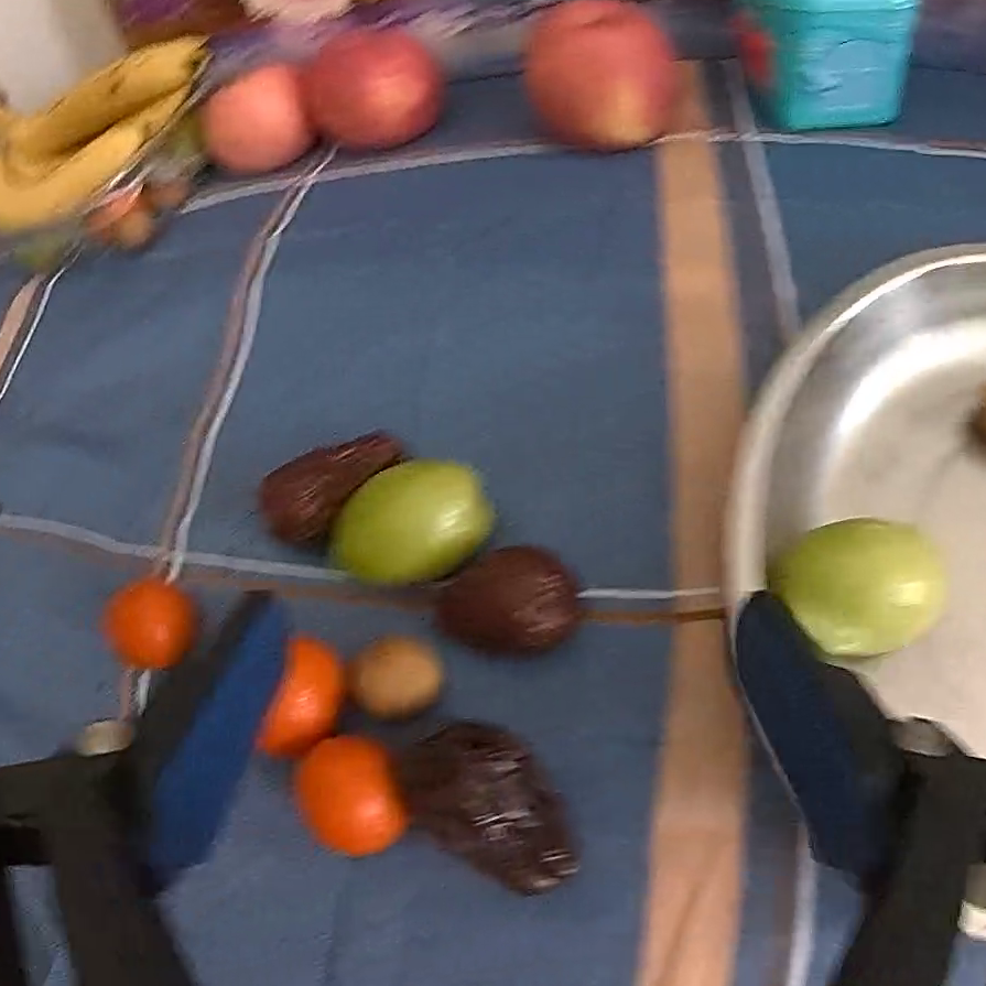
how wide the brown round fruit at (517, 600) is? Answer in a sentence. The breadth of the brown round fruit at (517, 600) is about 4 cm.
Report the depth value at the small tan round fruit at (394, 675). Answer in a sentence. From the viewpoint of this photo, the small tan round fruit at (394, 675) is 18 cm away.
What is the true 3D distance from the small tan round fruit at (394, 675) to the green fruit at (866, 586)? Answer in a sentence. As the crow flies, the small tan round fruit at (394, 675) to the green fruit at (866, 586) is 13 cm.
